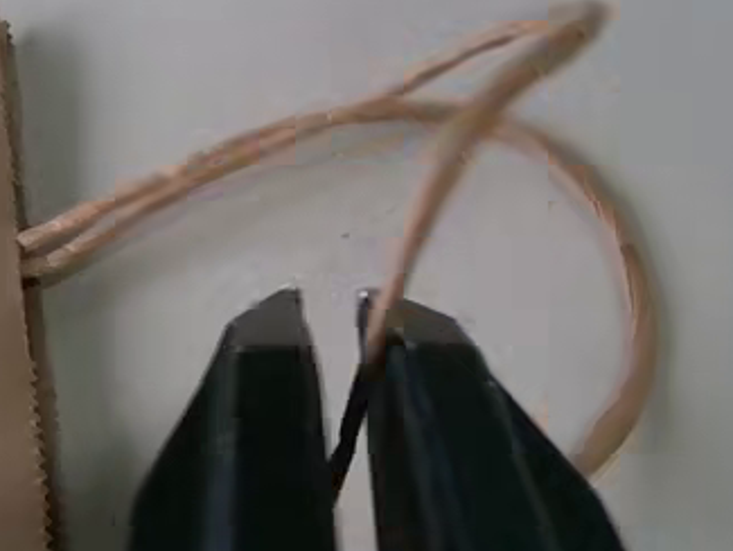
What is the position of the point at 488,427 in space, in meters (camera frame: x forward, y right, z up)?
(0.074, 0.010, -0.012)

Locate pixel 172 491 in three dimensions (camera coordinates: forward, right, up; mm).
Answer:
(66, -15, -16)

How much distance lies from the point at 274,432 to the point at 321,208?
0.08m

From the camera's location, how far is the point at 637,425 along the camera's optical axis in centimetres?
12.9

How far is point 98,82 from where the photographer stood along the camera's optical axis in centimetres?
15.9

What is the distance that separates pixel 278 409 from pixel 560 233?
0.08 meters

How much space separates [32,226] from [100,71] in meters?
0.03

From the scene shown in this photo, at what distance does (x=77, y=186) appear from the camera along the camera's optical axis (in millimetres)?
149

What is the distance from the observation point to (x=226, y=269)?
143 millimetres

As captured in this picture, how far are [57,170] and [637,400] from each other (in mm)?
101

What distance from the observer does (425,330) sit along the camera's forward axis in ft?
0.28

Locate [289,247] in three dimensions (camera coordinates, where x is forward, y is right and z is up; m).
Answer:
(0.143, -0.013, 0.005)

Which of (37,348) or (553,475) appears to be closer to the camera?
(553,475)

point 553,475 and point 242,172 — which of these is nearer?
point 553,475

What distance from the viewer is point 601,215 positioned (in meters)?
0.14

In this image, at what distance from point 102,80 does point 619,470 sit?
4.29 inches

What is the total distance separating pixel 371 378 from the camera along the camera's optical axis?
0.09 m

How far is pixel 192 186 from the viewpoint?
147 millimetres

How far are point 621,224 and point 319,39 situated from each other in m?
0.06

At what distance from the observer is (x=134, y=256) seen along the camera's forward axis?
14.8 centimetres
